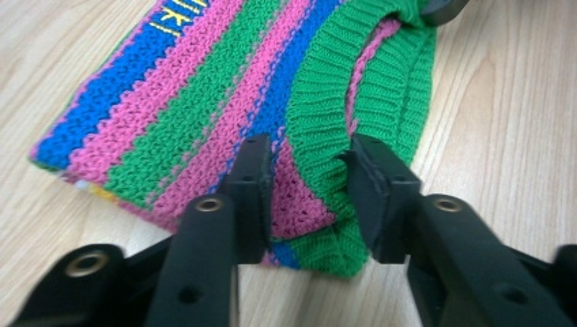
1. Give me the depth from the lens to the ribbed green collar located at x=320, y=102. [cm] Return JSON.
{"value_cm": 10.8}
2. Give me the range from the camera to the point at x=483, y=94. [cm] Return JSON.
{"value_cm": 13.2}
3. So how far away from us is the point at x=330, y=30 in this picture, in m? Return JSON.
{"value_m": 0.127}
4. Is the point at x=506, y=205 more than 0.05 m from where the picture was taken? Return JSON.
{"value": true}
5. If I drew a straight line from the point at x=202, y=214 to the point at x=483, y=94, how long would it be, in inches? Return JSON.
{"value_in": 5.2}
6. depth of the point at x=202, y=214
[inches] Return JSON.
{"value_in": 2.7}
